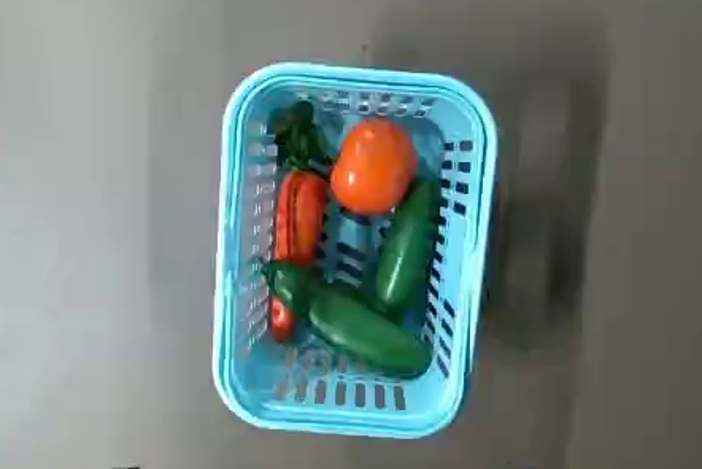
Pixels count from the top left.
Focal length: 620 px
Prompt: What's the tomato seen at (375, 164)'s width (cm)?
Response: 6.8

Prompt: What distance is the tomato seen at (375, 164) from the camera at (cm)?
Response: 51.6

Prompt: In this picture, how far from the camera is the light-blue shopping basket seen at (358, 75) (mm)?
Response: 436

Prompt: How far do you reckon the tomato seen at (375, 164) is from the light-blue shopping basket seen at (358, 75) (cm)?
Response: 9.6

